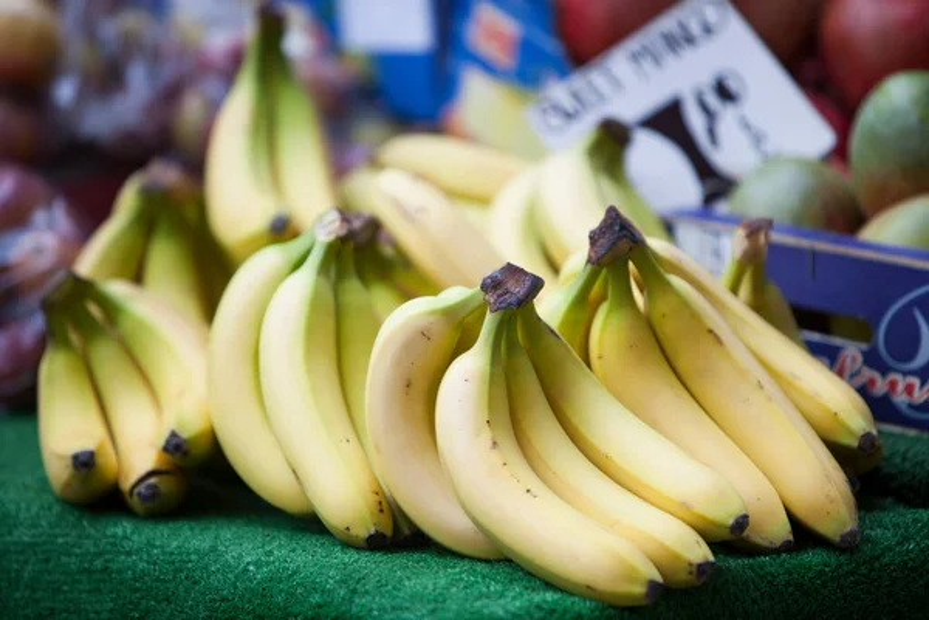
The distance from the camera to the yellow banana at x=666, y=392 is 856 mm.
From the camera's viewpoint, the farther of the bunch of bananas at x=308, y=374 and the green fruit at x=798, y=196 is the green fruit.
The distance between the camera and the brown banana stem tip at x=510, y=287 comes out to 809 mm.
